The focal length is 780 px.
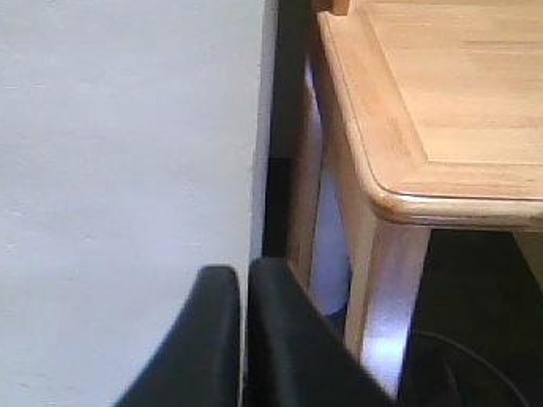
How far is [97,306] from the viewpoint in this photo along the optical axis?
834mm

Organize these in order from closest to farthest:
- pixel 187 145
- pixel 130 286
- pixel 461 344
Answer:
pixel 187 145 → pixel 130 286 → pixel 461 344

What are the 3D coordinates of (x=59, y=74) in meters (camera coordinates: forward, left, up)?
(0.757, 0.209, 0.126)

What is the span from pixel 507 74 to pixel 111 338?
50.0cm

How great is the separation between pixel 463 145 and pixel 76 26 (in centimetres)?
38.8

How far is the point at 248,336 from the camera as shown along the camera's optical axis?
0.10 metres

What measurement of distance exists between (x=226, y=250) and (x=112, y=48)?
9.26 inches

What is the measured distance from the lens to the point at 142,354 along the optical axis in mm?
890

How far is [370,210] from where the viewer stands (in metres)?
0.52

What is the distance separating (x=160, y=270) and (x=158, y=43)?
235 mm

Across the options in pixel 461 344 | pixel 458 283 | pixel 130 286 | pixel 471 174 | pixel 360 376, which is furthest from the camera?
pixel 458 283

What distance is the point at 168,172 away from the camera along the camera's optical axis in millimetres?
727

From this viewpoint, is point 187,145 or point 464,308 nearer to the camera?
point 187,145

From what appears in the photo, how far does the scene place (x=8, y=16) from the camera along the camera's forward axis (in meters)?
0.71

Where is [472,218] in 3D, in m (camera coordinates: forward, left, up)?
(0.498, -0.125, -0.009)

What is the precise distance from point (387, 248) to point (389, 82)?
148 millimetres

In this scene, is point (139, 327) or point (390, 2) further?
point (139, 327)

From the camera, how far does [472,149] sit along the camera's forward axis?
0.54 metres

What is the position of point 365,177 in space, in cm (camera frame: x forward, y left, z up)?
(51.6, -6.2, 1.7)

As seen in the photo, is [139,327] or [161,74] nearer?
[161,74]

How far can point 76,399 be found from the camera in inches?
36.50

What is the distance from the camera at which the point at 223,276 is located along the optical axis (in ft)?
0.37

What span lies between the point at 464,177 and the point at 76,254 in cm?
42.2
